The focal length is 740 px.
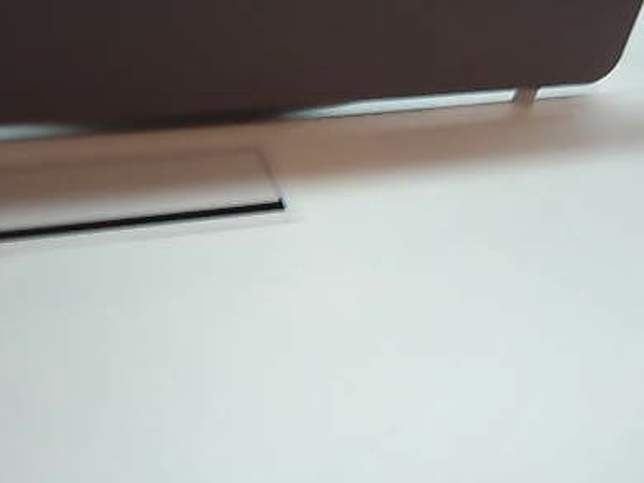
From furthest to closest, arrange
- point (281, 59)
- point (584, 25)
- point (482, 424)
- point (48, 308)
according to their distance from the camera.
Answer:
1. point (584, 25)
2. point (281, 59)
3. point (48, 308)
4. point (482, 424)

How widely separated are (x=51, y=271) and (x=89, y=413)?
13.7cm

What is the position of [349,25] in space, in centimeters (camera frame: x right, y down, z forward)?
(2.4, -19.5, 68.2)

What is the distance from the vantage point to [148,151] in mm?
683

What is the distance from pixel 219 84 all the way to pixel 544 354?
368 millimetres

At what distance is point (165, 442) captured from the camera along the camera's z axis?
1.480 ft

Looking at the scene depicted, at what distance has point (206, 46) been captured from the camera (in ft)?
2.144

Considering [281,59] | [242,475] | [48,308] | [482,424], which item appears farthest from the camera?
[281,59]

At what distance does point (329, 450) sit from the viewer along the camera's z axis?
45.9cm

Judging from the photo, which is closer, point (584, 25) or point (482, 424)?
point (482, 424)

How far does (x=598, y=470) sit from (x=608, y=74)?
22.87 inches

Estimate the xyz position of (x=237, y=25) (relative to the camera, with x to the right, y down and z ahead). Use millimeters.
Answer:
(-73, -186, 649)

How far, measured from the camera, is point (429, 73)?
74.7 cm

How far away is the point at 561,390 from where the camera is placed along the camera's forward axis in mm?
517

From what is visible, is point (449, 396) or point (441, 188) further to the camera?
point (441, 188)

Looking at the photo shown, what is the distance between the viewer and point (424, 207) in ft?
2.178

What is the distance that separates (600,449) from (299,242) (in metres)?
0.271

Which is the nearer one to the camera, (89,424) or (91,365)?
(89,424)

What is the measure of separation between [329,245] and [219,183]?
0.398 feet

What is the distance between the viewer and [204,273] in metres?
0.569

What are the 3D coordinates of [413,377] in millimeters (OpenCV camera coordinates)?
(63, 94, 512)

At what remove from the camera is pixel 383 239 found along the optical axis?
2.049ft

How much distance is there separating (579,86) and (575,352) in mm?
433
